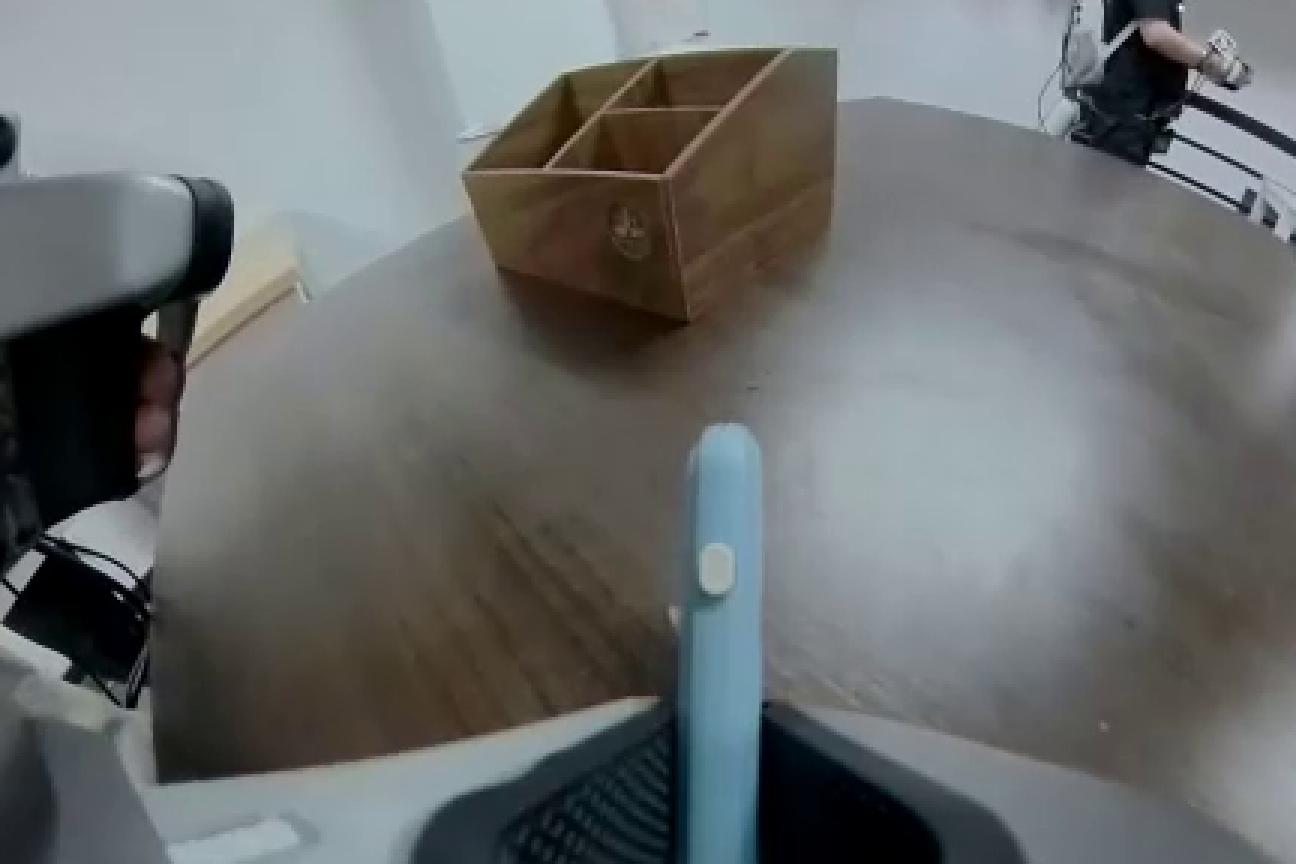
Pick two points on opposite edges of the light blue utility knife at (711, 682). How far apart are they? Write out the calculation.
Actual span ≈ 1.7 cm
Opposite edges: (676, 682), (763, 682)
Span in the image = 763 − 676 = 87 px
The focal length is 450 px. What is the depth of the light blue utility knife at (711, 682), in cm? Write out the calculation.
Depth = focal length × actual span / span in the image = 450 × 1.7 / 87 = 8.8 cm
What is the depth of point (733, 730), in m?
0.081
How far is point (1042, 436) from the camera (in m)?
0.163
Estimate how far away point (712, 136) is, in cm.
17.2
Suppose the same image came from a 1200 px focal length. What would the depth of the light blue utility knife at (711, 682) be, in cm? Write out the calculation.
Depth = focal length × actual span / span in the image = 1200 × 1.7 / 87 = 23.4 cm
